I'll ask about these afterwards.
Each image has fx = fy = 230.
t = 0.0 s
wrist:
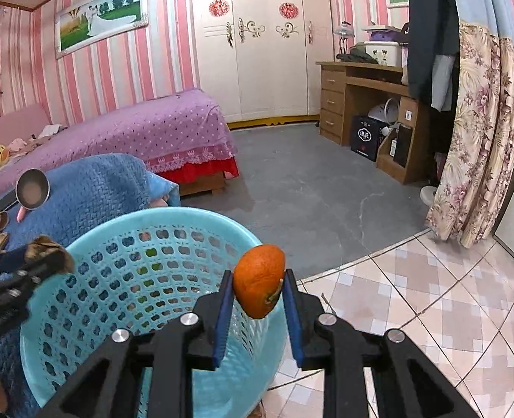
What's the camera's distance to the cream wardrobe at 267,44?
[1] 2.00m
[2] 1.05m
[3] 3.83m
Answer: 1
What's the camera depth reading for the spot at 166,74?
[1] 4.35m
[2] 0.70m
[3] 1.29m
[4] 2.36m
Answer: 4
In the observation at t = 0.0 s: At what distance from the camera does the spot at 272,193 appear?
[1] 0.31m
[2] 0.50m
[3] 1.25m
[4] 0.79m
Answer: 3
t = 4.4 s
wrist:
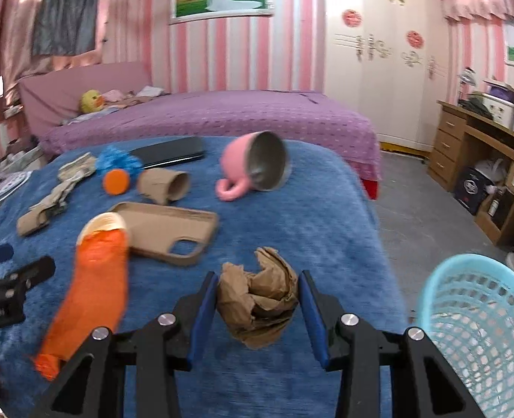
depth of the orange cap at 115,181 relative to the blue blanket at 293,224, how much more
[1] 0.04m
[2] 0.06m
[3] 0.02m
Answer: 2
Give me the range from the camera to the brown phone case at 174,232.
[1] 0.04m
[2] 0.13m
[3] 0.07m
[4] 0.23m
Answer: 4
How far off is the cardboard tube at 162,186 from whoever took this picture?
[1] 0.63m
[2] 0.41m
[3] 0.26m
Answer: 3
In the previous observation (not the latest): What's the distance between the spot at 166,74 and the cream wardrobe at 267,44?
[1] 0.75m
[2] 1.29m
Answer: 2
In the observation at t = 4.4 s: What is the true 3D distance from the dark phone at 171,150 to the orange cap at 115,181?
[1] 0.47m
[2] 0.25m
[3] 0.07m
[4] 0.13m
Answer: 4
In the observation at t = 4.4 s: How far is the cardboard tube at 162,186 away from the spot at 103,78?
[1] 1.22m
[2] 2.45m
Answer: 2
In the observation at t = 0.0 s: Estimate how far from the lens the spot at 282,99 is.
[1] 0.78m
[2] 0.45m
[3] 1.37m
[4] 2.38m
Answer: 4
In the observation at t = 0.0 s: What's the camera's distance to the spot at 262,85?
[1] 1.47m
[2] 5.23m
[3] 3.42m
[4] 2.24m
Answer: 4
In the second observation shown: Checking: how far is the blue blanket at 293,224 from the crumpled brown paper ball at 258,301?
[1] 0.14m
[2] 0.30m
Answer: 1
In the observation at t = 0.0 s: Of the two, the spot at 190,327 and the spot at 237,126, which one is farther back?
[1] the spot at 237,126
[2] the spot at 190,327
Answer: 1
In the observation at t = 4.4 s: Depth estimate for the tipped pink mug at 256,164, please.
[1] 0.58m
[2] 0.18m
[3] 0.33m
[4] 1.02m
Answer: 3
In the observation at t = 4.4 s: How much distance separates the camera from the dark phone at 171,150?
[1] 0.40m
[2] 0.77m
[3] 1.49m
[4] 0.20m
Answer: 1
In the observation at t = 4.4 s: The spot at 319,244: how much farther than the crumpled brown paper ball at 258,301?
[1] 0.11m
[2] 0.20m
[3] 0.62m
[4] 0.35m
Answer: 1
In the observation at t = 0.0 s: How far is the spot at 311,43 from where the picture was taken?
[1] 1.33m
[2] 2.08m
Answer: 2
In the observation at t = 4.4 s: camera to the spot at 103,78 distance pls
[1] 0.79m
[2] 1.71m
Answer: 2
